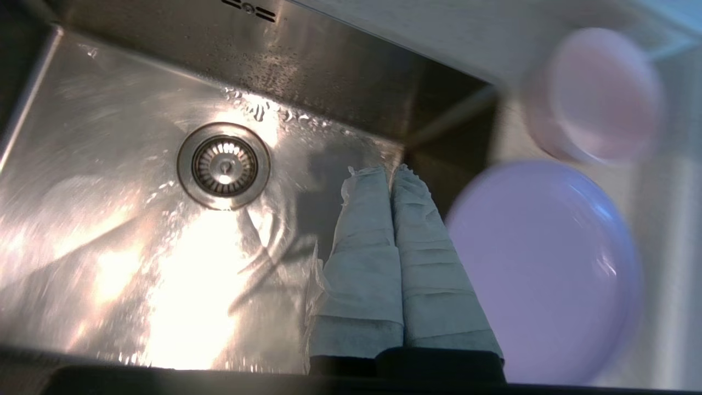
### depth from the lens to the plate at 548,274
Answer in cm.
Approx. 32.1 centimetres.

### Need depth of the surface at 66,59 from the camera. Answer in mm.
Approx. 448 millimetres.

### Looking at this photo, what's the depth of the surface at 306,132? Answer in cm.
Approx. 52.1 centimetres.

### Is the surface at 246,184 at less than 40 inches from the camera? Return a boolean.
True

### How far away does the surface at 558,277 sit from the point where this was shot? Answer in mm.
Approx. 323 millimetres.

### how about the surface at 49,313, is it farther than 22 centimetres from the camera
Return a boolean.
True

